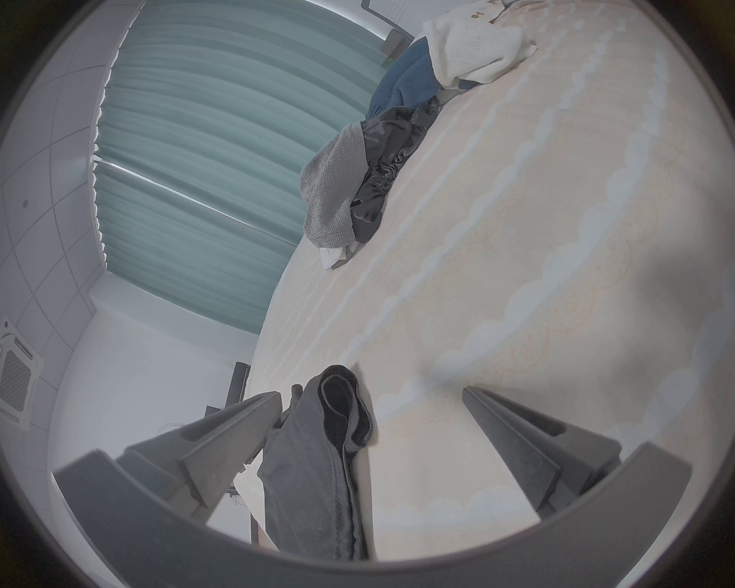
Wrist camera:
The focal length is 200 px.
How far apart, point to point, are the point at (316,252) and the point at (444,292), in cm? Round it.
52 cm
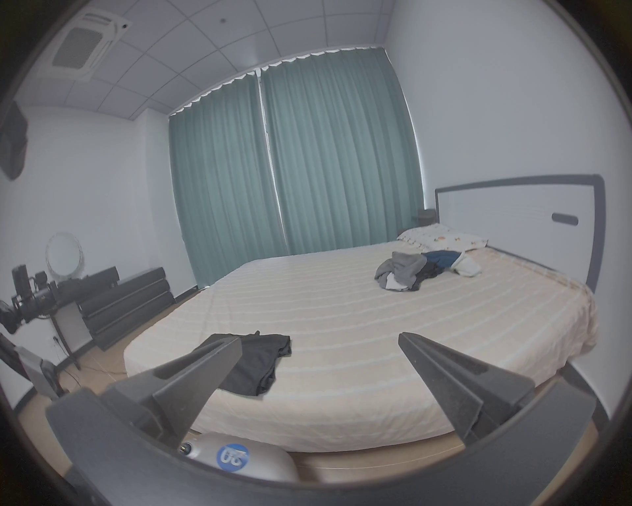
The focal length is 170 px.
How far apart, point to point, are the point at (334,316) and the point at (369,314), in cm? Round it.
13 cm
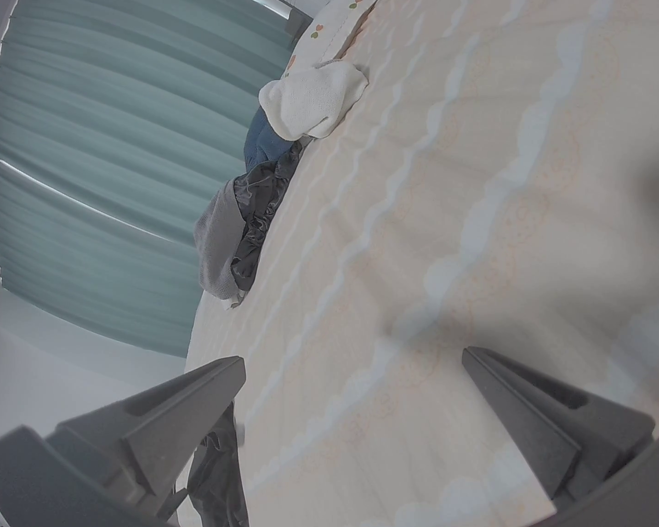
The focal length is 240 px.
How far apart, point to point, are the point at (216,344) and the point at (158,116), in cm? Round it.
146 cm
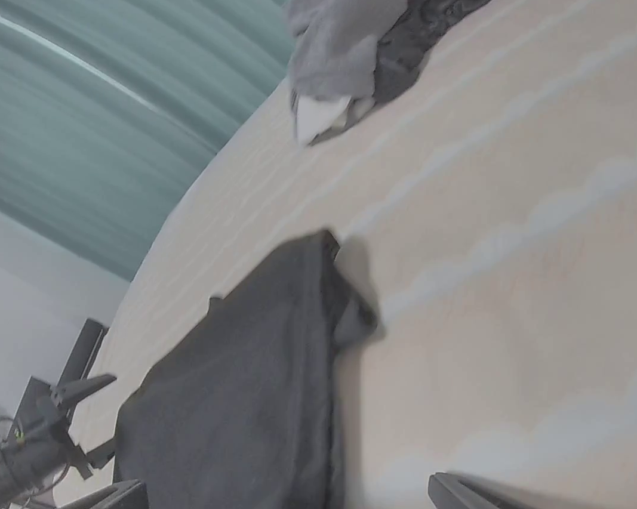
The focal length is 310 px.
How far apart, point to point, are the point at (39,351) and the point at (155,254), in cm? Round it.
188 cm
